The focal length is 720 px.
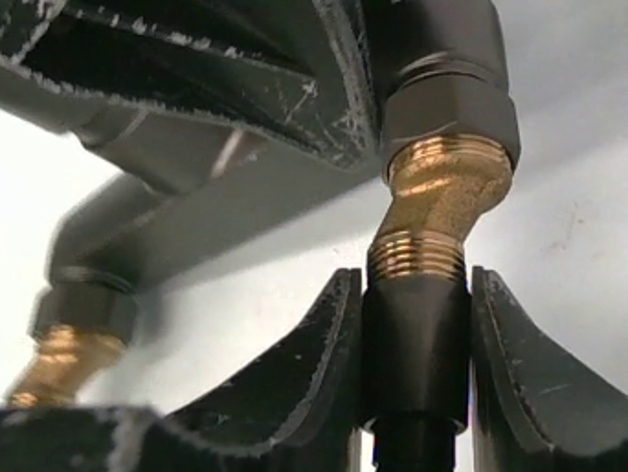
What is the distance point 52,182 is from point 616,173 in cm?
21.1

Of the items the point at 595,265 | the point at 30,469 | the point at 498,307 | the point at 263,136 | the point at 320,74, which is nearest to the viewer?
the point at 30,469

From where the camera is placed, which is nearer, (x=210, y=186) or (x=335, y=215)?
(x=210, y=186)

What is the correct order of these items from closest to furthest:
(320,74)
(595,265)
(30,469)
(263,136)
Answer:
1. (30,469)
2. (320,74)
3. (263,136)
4. (595,265)

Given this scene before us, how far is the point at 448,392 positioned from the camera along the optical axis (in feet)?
0.416

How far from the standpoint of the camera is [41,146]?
0.300m

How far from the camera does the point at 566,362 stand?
0.091 metres

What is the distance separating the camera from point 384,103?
157 mm

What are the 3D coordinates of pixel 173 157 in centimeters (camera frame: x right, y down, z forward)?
(-3.7, -2.1, 19.8)

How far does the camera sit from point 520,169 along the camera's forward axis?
0.771 feet

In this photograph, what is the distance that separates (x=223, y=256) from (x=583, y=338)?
0.126 metres

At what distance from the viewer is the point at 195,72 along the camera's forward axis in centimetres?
15.1

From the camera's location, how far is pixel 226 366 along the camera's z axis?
0.254 m

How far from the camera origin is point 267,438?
70mm

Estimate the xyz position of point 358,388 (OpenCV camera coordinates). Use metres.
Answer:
(0.008, 0.026, 0.124)

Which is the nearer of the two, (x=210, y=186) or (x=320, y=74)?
(x=320, y=74)

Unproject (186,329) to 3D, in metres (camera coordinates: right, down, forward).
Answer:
(-0.044, 0.033, 0.262)

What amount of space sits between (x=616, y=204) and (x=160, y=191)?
141 mm

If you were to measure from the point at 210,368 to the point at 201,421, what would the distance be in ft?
0.596

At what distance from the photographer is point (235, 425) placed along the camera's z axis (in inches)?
2.97

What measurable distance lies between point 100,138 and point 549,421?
14.7cm

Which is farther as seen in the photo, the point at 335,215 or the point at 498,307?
the point at 335,215

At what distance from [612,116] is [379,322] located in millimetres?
140
